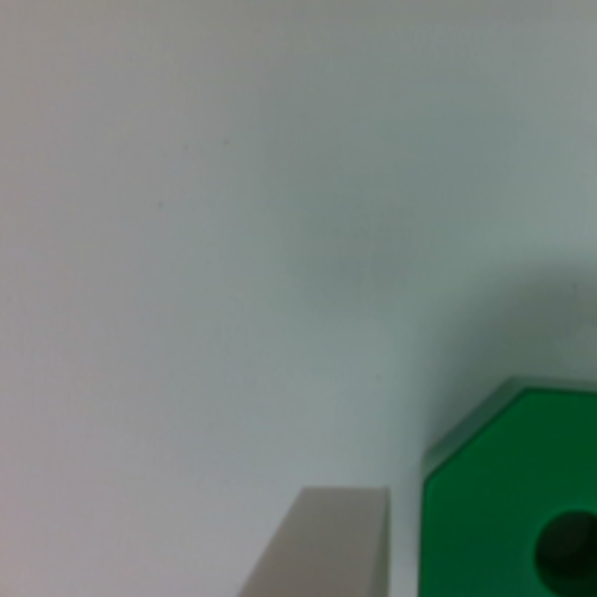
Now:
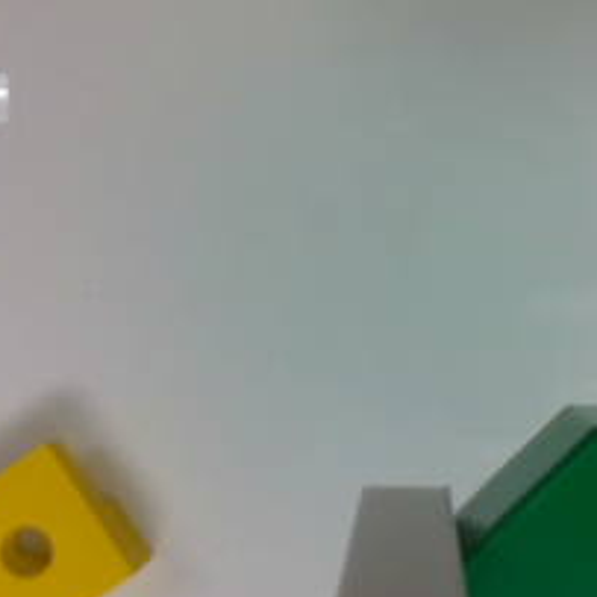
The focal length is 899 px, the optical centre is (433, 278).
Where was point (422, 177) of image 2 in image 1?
[404, 127]
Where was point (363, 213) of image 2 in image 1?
[316, 180]
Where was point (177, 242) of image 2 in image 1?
[34, 224]
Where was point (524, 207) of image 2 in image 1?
[559, 171]
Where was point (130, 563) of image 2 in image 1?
out of view
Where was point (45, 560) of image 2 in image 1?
out of view
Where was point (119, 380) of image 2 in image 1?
out of view
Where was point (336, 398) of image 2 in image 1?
[275, 461]
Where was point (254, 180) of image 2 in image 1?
[151, 131]
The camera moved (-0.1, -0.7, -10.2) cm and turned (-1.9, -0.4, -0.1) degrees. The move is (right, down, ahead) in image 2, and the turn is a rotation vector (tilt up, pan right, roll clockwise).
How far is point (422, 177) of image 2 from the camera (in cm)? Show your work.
Same point in image 1: (404, 127)
Lens distortion: small
With the camera's turn undone = (404, 127) rotated by (1.9, 0.4, 0.1) degrees = (410, 96)
Shift in y = 96 - 177 = -81 px
Pixels from centre = 96 - 278 = -182 px
Depth = (focal length * move down - pixels from centre * move ahead) / shift = (899 * (-0.7) - (-182) * (-10.2)) / (-81) = (-629.3 - 1856.4) / (-81) = -2485.7 / (-81) = 30.7 cm
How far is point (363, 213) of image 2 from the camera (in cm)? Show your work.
Same point in image 1: (316, 180)
Lens distortion: small
With the camera's turn undone = (316, 180) rotated by (1.9, 0.4, 0.1) degrees = (322, 150)
Shift in y = 150 - 213 = -63 px
Pixels from centre = 150 - 278 = -128 px
Depth = (focal length * move down - pixels from centre * move ahead) / shift = (899 * (-0.7) - (-128) * (-10.2)) / (-63) = (-629.3 - 1305.6) / (-63) = -1934.9 / (-63) = 30.7 cm
